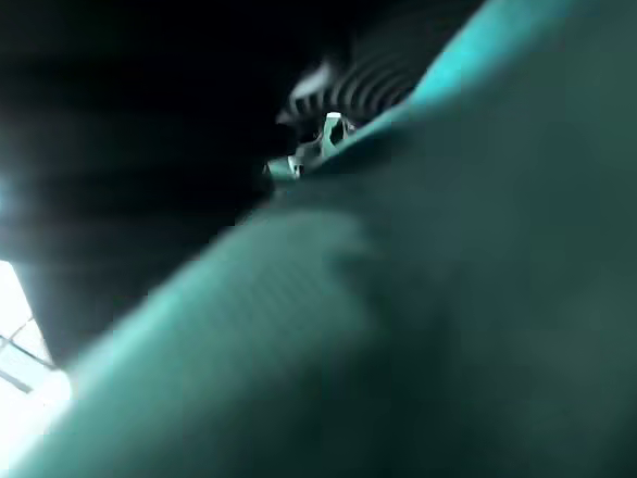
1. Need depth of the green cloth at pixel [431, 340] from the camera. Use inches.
I'd estimate 2.2 inches.
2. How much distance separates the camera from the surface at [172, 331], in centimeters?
It's about 5.9 centimeters away.
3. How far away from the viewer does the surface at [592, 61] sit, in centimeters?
About 7.6 centimeters from the camera.
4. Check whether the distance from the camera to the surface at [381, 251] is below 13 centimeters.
Yes.
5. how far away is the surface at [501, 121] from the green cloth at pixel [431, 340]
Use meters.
Close to 0.053 meters.
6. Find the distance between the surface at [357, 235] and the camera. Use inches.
2.7 inches or so.
